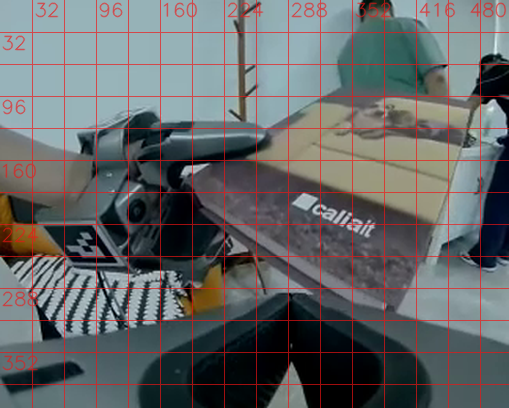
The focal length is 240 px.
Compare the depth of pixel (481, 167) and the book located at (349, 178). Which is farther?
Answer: pixel (481, 167)
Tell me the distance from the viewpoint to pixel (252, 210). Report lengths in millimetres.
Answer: 150
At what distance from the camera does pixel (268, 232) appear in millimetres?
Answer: 135
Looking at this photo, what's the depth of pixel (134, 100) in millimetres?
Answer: 1139
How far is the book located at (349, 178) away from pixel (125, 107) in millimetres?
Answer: 1342
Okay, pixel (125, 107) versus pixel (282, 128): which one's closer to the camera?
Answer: pixel (282, 128)
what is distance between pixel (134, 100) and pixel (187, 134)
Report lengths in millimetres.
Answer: 1214
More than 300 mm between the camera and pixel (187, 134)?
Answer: No.
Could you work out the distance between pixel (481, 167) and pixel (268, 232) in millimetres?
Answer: 1656
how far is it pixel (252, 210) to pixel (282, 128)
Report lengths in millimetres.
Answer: 99
